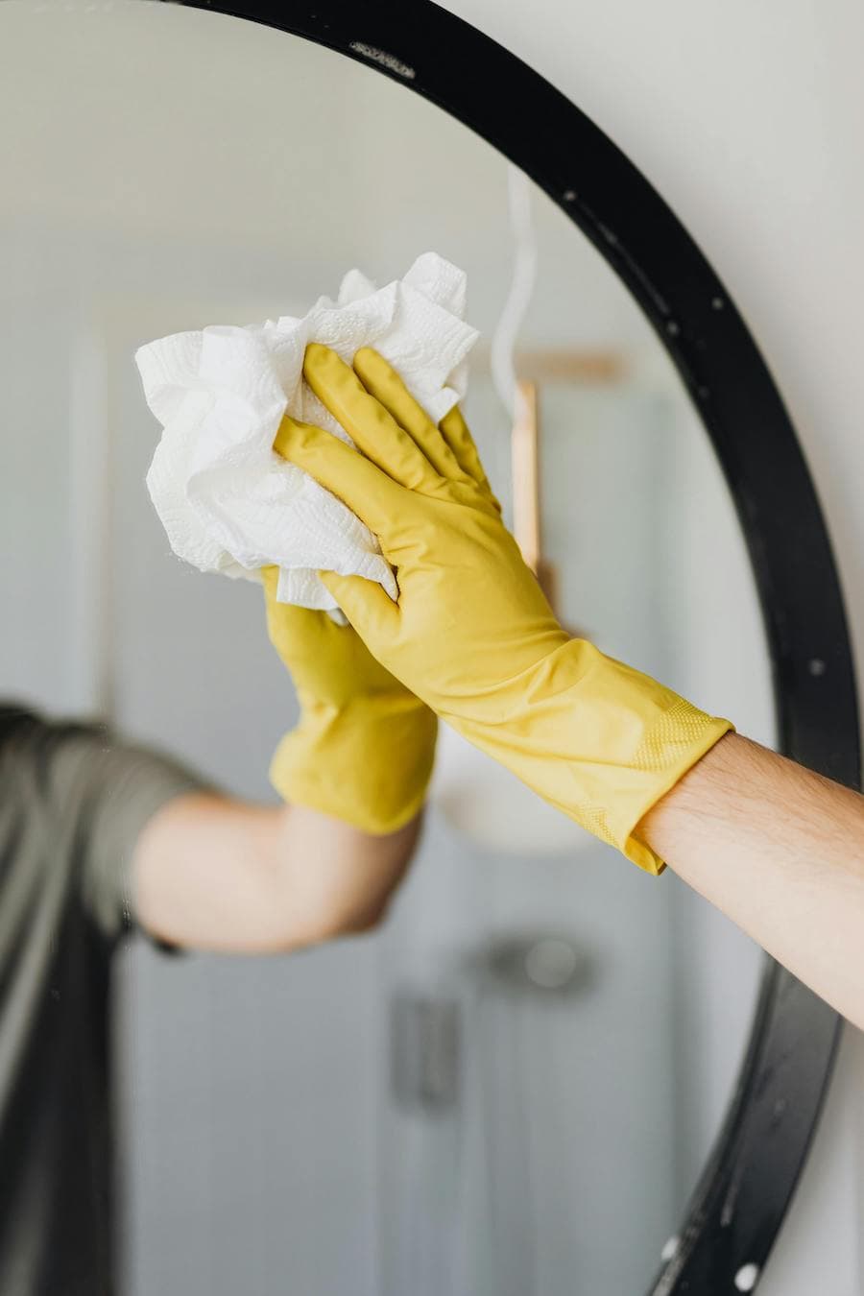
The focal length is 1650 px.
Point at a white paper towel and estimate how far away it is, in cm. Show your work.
Position in the image: (247, 417)
Endpoints: (174, 551), (441, 258)
Size in the image = sqrt((441 - 174)**2 + (551 - 258)**2) = 396 px
Physical size ~ 16.9 cm
Depth = focal length * physical size / size in the image = 1650 * 16.9 / 396 = 70.4 cm
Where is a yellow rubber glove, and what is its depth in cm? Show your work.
Position in the image: (488, 613)
Endpoints: (304, 365), (662, 866)
Size in the image = sqrt((662 - 304)**2 + (866 - 365)**2) = 616 px
Physical size ~ 27.1 cm
Depth = focal length * physical size / size in the image = 1650 * 27.1 / 616 = 72.6 cm
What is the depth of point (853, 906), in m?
0.70
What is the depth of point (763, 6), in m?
0.96
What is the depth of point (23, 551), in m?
0.75
